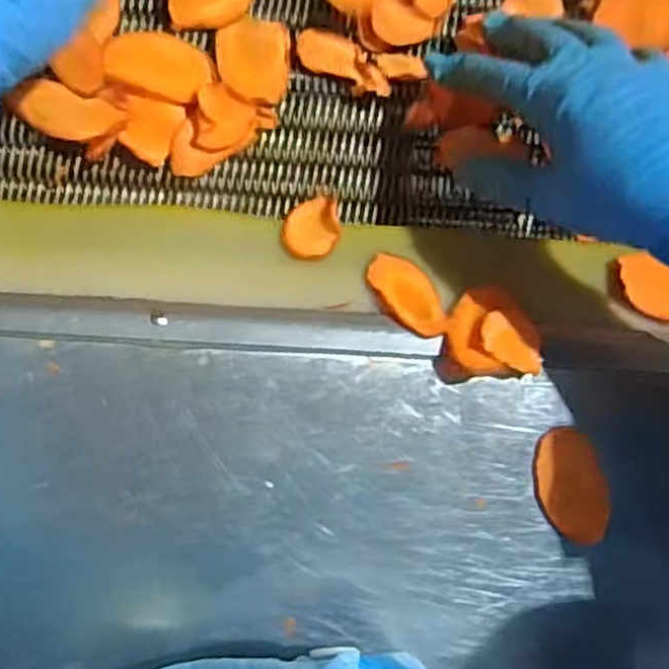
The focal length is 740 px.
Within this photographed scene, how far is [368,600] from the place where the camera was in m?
0.362

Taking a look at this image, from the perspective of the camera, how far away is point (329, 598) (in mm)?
359

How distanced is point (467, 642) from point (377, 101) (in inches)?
11.57

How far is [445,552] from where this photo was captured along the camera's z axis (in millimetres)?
374

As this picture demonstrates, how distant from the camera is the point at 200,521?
355 mm

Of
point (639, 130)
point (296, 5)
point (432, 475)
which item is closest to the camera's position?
point (639, 130)

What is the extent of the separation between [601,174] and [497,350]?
0.295 feet

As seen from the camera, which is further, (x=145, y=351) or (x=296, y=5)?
(x=296, y=5)

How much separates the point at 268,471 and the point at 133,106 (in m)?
0.204

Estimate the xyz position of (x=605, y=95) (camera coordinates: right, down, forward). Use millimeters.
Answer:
(114, -101, 339)

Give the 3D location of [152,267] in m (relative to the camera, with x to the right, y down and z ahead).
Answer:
(-0.096, -0.034, 0.379)

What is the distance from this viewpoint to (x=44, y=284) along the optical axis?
0.361 m

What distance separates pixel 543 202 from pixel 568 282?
83 mm

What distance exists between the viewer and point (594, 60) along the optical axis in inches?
14.26

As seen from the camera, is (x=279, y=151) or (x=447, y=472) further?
(x=279, y=151)

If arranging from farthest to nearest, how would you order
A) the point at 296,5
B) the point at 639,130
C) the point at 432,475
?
the point at 296,5
the point at 432,475
the point at 639,130

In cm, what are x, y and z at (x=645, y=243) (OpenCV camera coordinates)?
(12.7, -3.7, 33.1)

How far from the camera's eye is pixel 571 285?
42.2 centimetres

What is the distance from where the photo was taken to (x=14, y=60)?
308mm

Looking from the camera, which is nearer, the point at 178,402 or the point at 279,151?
the point at 178,402

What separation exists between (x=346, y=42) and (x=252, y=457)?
0.786ft

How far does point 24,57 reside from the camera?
314 mm

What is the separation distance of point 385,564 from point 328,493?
4.5 cm
